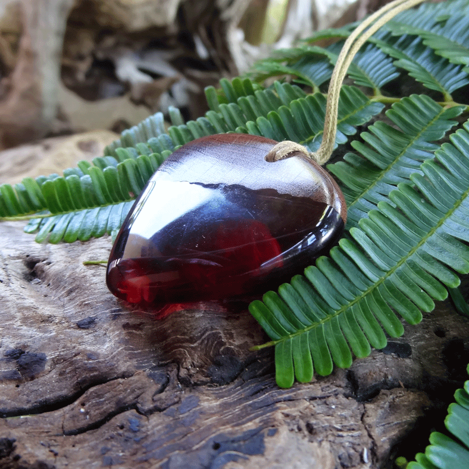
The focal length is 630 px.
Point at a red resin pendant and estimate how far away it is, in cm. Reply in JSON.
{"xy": [225, 223], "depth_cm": 10.3}
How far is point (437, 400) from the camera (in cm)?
10.2
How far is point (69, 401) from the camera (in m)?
0.100
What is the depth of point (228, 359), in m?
0.103
